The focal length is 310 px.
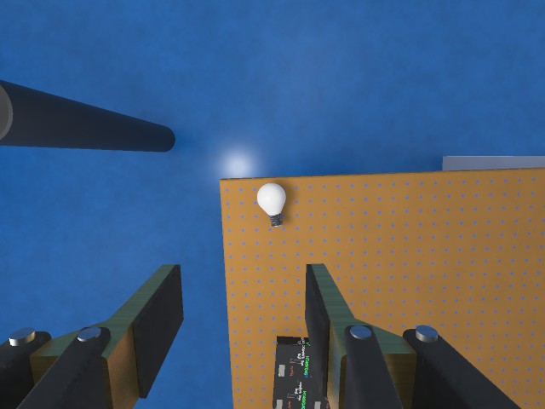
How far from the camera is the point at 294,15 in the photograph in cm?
101.7

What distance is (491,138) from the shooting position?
1074mm

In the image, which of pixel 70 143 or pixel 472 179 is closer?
pixel 472 179

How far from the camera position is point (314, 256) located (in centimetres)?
45.2

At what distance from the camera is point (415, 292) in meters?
0.460

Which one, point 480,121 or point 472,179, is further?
point 480,121

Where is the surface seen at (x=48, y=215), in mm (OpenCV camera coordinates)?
(-804, 38, 1119)

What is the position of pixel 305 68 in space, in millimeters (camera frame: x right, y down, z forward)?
(109, -453, 1042)

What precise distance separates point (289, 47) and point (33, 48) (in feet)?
2.785

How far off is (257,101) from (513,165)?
74.8 centimetres

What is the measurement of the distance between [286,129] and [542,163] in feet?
2.253

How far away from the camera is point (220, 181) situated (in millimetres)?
436

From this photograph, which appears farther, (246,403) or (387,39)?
(387,39)

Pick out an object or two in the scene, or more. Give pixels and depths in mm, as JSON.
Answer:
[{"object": "bulb", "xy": [272, 202], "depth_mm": 402}]

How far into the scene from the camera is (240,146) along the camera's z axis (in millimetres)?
1081

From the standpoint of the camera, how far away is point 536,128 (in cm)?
106.9

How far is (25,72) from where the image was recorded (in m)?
1.046

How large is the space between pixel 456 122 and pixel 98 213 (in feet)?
4.239
